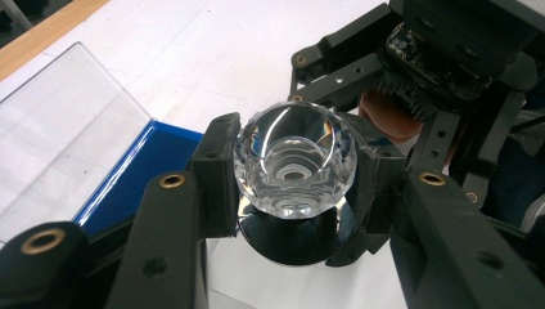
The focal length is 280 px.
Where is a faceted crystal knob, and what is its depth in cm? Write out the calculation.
Position in the image: (296, 159)
Opposite edges: (295, 103), (295, 218)
Size in pixels = 218 - 103 = 115 px
Physical size ≈ 3.9 cm
Distance from the camera = focal length × physical size / size in pixels = 280 × 3.9 / 115 = 9.5 cm
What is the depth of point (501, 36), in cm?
9.9
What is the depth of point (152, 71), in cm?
32.9
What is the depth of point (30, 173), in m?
0.251
